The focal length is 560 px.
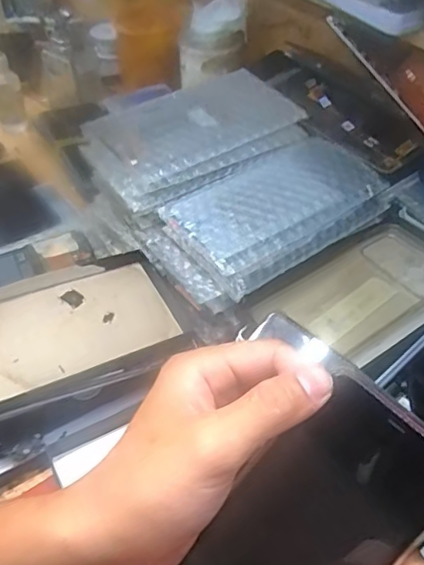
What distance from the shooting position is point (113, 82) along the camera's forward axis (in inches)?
30.41

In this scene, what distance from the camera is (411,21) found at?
16.53 inches

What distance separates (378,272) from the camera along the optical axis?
1.444 ft

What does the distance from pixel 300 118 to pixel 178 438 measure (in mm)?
339

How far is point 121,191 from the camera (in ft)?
1.413

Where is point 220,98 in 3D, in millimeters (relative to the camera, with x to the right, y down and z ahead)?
(8, -159, 487)

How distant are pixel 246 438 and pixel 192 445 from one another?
0.073ft

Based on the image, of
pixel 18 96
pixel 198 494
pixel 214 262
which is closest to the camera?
pixel 198 494

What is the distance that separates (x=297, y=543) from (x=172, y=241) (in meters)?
0.252

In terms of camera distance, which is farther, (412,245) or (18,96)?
(18,96)

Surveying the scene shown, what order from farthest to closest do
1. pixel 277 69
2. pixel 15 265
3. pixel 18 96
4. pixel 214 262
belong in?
pixel 18 96
pixel 277 69
pixel 15 265
pixel 214 262

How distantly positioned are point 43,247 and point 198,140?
16.7 cm

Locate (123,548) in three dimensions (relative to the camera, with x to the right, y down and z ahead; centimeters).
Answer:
(-3.6, 10.9, 22.6)

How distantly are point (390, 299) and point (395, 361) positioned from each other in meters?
0.056

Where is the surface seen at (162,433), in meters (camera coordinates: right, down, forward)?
(-0.021, 0.064, 0.234)

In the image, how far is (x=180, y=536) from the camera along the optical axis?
0.227 metres

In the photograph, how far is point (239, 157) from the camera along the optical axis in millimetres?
456

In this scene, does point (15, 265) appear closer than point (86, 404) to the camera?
No

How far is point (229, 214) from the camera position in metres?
0.412

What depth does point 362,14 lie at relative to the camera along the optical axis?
1.445 ft

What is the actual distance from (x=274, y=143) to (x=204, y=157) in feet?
0.235

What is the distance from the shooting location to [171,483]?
219 millimetres

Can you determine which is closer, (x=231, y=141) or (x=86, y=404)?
(x=86, y=404)
